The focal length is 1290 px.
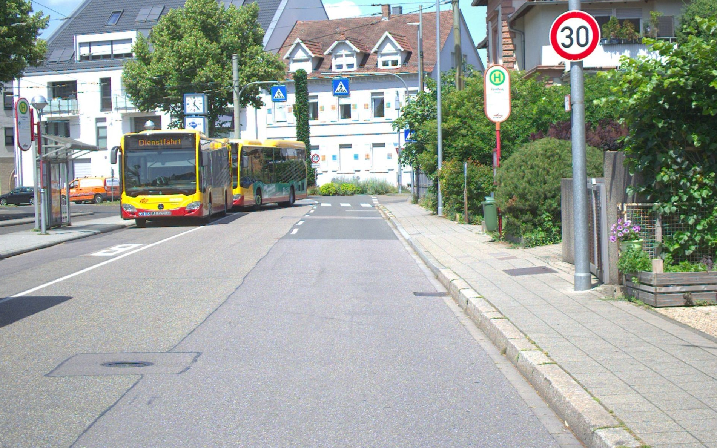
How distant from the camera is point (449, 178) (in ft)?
140

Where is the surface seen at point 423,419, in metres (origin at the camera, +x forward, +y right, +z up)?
(8.53, 0.43, -1.28)

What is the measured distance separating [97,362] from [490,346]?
12.3 ft

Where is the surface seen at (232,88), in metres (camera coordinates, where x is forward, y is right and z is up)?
(70.70, -6.90, 7.39)

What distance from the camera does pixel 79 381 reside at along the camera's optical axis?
10.2m

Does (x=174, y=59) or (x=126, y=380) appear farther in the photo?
(x=174, y=59)

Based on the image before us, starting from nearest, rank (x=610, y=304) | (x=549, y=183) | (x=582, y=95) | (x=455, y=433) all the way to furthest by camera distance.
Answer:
(x=455, y=433)
(x=610, y=304)
(x=549, y=183)
(x=582, y=95)

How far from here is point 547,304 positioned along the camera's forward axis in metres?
14.7

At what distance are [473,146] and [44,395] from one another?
33131mm

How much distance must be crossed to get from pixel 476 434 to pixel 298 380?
2.38 m

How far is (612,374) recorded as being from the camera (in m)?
9.52

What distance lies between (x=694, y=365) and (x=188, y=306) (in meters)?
7.88

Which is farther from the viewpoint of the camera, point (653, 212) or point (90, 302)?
point (90, 302)

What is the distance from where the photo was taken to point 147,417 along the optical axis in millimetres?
8659

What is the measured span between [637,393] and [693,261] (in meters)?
6.16

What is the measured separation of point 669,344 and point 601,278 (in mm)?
6192

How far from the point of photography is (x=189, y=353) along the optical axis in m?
11.6

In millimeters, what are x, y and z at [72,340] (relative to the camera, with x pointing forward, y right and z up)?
(12882, -2855, -1156)

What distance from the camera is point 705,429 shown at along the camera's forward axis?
24.7ft

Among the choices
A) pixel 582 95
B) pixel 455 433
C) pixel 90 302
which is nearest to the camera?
pixel 455 433

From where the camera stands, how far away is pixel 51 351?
11.9m

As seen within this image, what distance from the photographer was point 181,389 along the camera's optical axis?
31.5ft

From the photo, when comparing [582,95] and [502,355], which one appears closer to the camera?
[502,355]
